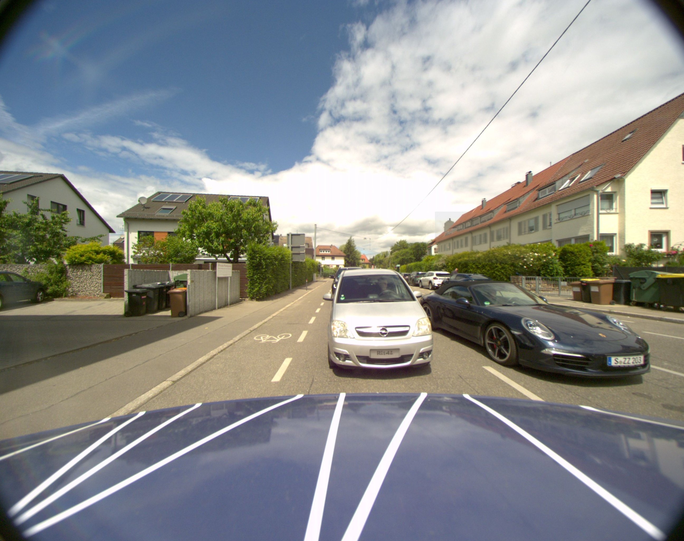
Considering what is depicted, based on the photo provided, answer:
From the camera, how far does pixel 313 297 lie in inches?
632

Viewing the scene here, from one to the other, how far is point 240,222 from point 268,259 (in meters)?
2.63

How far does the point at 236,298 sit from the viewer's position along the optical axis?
11.8 meters

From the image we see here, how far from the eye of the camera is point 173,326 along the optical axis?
293 inches

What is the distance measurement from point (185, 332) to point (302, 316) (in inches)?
150

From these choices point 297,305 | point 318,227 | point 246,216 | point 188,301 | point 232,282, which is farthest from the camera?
point 318,227

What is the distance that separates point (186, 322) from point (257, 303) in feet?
15.2

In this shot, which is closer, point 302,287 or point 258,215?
point 258,215

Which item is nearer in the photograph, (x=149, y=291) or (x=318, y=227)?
(x=149, y=291)

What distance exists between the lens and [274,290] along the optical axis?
14597mm

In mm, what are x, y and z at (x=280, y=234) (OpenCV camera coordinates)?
(-16008, -9794, 60980)

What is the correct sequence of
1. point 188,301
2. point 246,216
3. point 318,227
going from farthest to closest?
point 318,227 → point 246,216 → point 188,301

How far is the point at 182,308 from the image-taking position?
322 inches

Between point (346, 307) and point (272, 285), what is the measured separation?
8.90 metres

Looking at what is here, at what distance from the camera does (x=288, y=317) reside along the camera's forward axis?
9161 millimetres

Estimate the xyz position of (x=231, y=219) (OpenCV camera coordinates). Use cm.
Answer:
(-571, -273, 1225)

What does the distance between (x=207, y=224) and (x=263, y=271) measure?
3711 millimetres

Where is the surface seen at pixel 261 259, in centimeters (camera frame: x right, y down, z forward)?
(-421, -69, 1228)

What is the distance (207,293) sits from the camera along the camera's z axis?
30.8ft

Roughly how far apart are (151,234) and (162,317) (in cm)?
2321

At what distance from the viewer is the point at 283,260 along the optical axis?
16092 mm

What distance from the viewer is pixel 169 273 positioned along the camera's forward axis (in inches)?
491

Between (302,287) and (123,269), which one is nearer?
(123,269)
